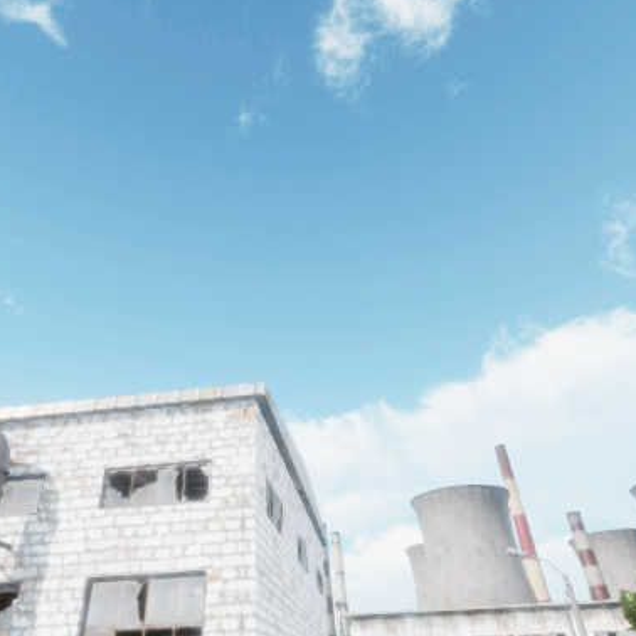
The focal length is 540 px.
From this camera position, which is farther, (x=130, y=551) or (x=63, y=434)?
(x=63, y=434)

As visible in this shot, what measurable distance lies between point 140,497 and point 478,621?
36255 mm

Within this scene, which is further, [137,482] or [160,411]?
[137,482]

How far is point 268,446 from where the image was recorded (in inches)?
626

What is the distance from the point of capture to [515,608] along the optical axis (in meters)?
47.3

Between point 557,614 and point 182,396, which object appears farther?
point 557,614

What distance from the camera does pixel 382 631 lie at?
4709 cm

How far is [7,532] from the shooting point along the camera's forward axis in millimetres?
13193

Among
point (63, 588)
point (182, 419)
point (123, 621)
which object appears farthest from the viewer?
point (123, 621)

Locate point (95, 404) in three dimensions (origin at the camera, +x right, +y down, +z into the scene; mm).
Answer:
(-6262, 2459, 14656)

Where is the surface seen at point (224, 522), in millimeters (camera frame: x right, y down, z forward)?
(-2291, 4880, 12896)

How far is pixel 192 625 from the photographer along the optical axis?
1192 cm

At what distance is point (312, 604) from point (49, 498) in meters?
12.9

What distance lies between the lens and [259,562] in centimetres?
1291

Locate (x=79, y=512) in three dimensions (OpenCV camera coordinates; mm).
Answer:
(-6023, 4904, 13314)

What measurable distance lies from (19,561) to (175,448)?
175 inches

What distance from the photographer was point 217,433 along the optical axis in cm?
1414

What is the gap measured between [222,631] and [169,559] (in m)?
1.99

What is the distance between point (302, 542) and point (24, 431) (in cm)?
1169

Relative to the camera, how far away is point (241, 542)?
12619 mm

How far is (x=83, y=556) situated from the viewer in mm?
12741

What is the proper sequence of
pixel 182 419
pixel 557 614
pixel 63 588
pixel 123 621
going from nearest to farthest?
pixel 63 588 → pixel 182 419 → pixel 123 621 → pixel 557 614

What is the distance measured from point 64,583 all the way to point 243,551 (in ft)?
14.0
